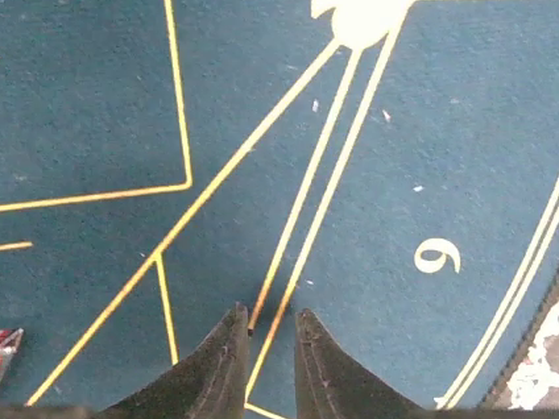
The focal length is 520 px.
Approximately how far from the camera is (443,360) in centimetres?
17.9

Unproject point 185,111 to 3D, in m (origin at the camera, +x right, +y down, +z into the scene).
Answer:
(-0.023, -0.024, 0.128)

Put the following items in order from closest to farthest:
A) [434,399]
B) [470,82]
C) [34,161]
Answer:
[34,161] → [470,82] → [434,399]

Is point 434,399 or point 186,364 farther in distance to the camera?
point 434,399

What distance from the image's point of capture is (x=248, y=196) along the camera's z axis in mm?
140

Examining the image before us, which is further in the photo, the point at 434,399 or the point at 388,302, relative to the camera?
the point at 434,399

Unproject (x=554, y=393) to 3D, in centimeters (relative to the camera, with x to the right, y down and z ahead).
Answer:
(11.4, 7.6, 20.8)

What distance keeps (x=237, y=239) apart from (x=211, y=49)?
0.05 metres

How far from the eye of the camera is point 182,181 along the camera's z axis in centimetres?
13.4

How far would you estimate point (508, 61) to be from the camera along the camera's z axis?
144mm

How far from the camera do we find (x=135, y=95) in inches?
4.87

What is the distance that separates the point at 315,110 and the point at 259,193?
2.6cm

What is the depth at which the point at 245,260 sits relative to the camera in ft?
0.48

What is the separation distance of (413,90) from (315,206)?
0.04m

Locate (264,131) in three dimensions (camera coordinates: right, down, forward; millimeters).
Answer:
(-4, -20, 134)

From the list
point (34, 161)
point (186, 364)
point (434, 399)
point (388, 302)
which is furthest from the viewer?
point (434, 399)

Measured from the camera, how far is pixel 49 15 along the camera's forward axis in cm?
11.4

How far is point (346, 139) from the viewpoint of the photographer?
0.14 m

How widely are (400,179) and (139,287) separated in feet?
0.26

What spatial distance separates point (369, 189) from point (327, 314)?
42 millimetres

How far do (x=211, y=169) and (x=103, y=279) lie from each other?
0.04m

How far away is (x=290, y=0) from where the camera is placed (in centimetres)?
12.5

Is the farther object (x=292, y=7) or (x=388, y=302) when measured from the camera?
(x=388, y=302)
